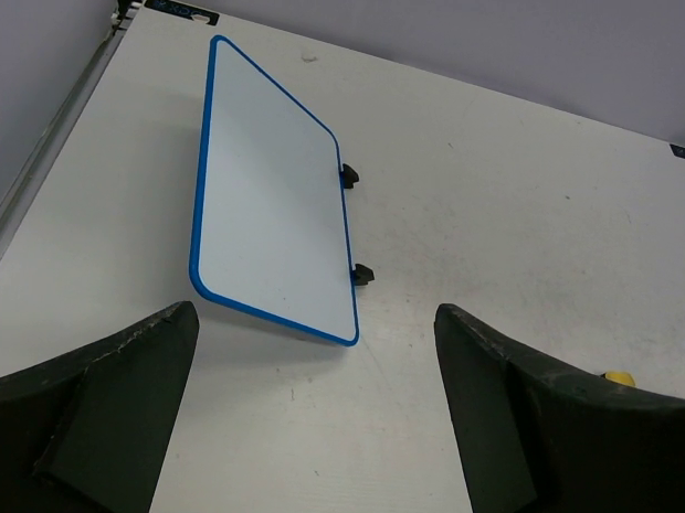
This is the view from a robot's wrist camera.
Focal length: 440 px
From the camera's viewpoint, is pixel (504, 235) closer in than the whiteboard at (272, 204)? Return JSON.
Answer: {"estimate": false}
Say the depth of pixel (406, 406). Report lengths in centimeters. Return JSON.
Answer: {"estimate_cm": 46}
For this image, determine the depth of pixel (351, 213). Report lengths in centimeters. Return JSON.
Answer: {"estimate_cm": 57}
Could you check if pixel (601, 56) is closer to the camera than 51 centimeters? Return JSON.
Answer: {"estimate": false}
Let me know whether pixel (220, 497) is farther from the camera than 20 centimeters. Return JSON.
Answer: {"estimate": true}
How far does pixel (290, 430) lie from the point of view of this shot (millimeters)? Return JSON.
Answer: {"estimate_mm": 415}
